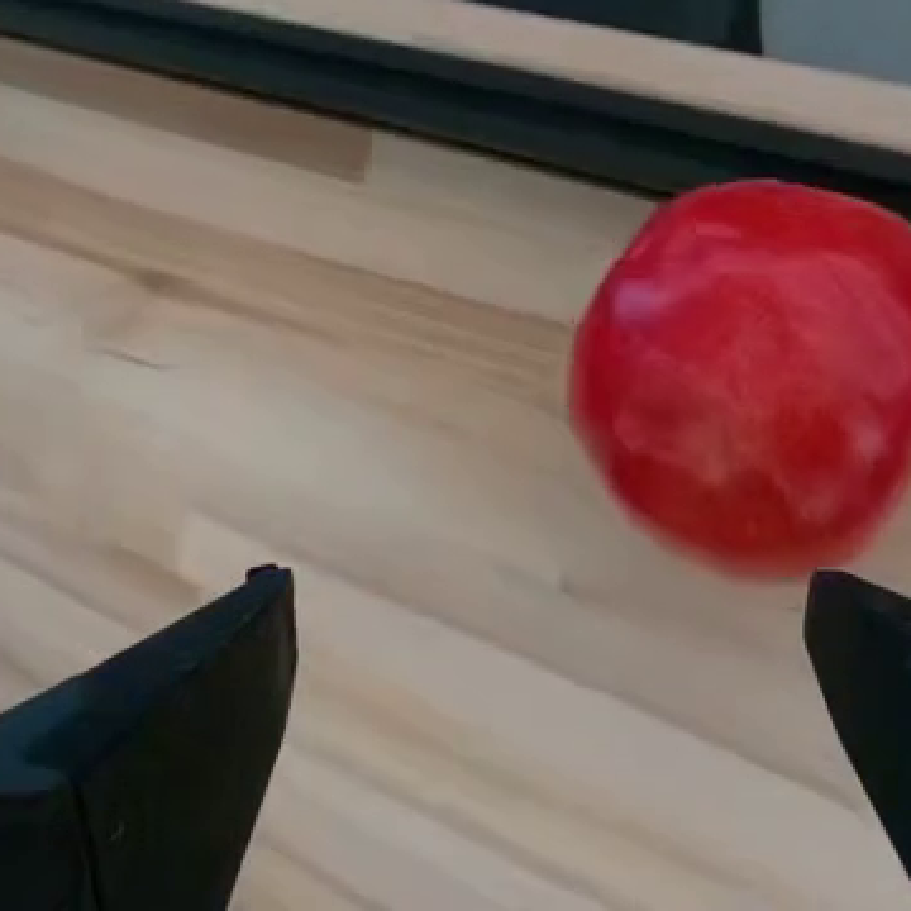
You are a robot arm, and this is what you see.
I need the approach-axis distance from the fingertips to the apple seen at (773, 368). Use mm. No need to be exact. 39 millimeters.
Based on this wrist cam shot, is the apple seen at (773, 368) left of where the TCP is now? No.
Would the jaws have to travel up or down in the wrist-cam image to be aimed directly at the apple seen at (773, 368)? Up.
